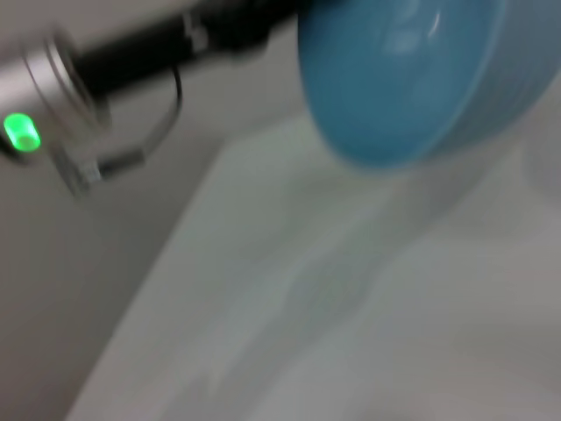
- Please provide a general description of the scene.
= A blue, rounded object resembling a bowl or cup appears near the top of the view, above a pale surface with soft shadows. At the upper left is part of a black and silver device with a glowing green light and a short cable. The image is blurry, and a plain grey area is visible on the left.
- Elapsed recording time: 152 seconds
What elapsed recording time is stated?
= The stated elapsed recording time is 152 seconds.
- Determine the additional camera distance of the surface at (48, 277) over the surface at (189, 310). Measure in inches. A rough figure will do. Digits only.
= 12
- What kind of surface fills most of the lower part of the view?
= It is a smooth, pale, white surface that resembles a tabletop.
